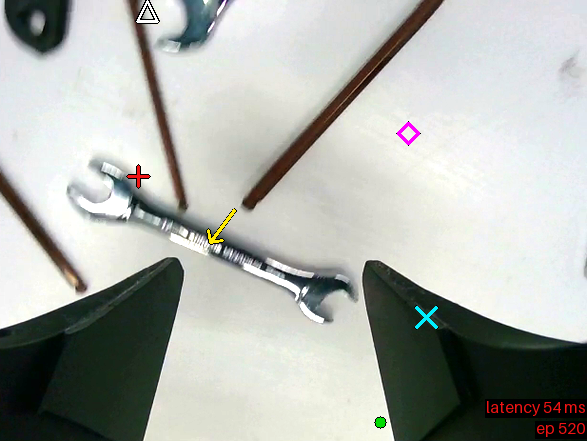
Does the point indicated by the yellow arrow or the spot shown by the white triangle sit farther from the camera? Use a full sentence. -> Between the point indicated by the yellow arrow and the spot shown by the white triangle, the greater distance from the camera belongs to the point indicated by the yellow arrow.
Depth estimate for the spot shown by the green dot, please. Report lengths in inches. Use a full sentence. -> The z-distance from the camera to the spot shown by the green dot is 12.1 inches.
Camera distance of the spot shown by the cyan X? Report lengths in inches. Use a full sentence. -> The spot shown by the cyan X sits 3.4 inches from the camera.
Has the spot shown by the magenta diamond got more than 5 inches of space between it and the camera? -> Yes
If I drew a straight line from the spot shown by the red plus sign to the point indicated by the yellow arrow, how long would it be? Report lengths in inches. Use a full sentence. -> The spot shown by the red plus sign and the point indicated by the yellow arrow are 2.1 inches apart.
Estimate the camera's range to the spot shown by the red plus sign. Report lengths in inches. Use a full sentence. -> The distance between the lens and the spot shown by the red plus sign is 7.9 inches.
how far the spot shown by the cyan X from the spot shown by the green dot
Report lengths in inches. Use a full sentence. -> The actual distance between the spot shown by the cyan X and the spot shown by the green dot is close to 10.5 inches.
